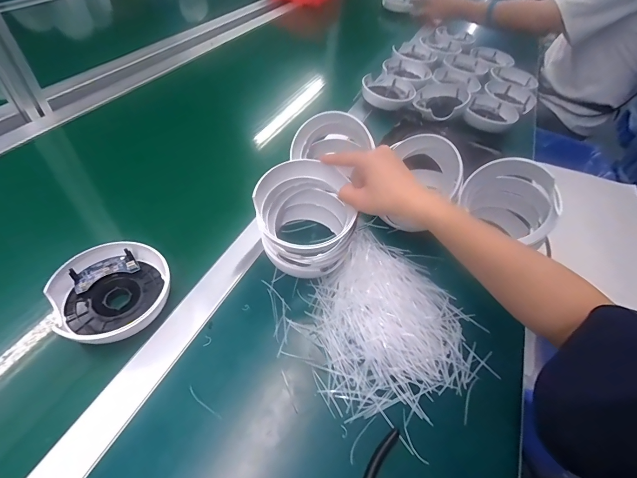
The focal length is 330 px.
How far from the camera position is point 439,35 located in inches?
38.43

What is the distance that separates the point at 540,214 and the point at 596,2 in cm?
89.7

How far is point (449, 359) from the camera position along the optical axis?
37.8 centimetres

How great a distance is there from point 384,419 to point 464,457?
82 mm

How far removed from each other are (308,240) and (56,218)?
2.821ft

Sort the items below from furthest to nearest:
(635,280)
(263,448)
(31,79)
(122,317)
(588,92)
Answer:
(588,92) → (635,280) → (31,79) → (122,317) → (263,448)

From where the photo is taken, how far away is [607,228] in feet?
2.660

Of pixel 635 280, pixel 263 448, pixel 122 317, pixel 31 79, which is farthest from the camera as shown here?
pixel 635 280

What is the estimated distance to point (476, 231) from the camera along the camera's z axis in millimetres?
331

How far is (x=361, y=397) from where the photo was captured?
342mm

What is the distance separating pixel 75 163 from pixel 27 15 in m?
0.690

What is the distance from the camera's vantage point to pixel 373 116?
73.3 cm

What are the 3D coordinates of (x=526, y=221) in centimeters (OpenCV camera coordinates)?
(32.0, -2.7, 50.7)

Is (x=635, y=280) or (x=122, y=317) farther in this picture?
(x=635, y=280)

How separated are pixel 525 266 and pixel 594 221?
0.709 metres

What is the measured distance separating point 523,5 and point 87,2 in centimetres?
133.2

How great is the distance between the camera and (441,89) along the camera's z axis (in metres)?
0.768

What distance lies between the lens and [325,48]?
1.571 meters

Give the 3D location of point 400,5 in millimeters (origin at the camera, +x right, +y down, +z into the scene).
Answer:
(281, -799, 1130)

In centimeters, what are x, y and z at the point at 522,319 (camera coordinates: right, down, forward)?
(20.6, 8.1, 33.3)

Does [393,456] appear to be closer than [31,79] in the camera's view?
Yes

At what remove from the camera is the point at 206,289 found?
40.9 cm

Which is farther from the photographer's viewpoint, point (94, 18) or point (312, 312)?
point (94, 18)
